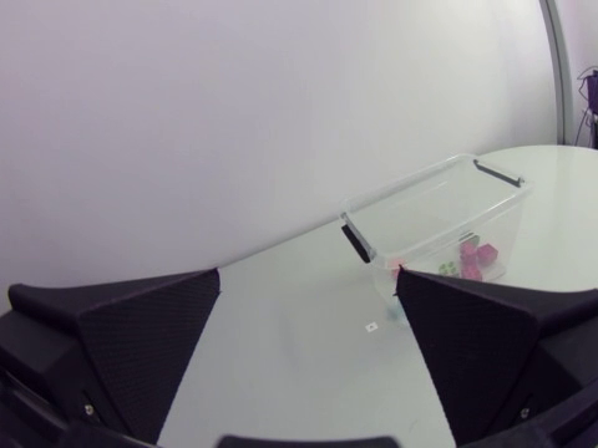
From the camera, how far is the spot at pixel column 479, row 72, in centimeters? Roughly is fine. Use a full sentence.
The distance from the camera to the spot at pixel column 479, row 72 is 71 cm.
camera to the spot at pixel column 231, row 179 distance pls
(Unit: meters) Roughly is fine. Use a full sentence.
The range from the camera to the spot at pixel column 231, row 179 is 0.66 m.
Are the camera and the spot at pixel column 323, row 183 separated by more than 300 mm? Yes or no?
Yes.
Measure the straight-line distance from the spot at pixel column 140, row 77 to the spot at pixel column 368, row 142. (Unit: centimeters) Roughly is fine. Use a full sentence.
The distance from the spot at pixel column 140, row 77 to the spot at pixel column 368, row 142 is 60 cm.
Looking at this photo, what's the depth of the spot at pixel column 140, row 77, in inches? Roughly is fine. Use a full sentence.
The camera is separated from the spot at pixel column 140, row 77 by 20 in.
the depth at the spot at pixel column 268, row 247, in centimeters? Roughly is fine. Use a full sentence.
The z-distance from the camera to the spot at pixel column 268, row 247 is 77 cm.
